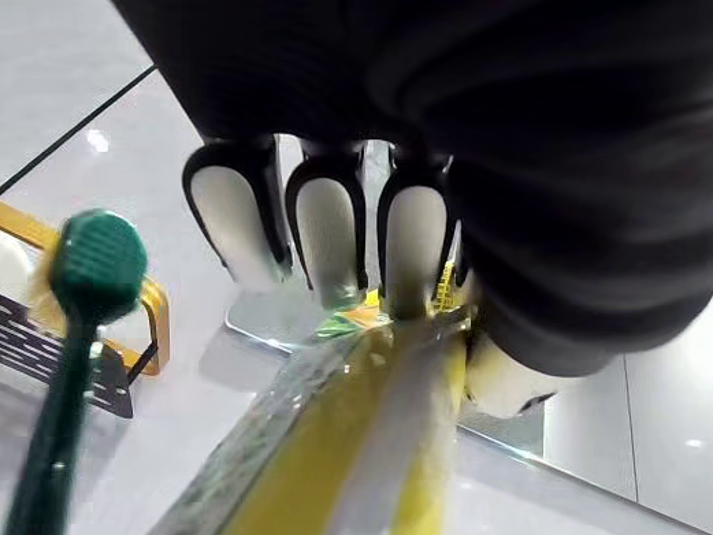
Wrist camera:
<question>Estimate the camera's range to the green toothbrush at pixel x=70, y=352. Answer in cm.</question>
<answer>~10.1 cm</answer>
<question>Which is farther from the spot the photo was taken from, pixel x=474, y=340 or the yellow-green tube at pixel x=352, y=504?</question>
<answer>Pixel x=474, y=340</answer>
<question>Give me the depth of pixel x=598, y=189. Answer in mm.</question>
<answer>~58 mm</answer>
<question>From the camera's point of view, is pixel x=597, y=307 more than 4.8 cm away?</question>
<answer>Yes</answer>
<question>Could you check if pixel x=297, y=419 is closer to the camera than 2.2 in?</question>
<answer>No</answer>
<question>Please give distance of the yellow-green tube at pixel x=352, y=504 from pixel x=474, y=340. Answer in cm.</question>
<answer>~5.4 cm</answer>
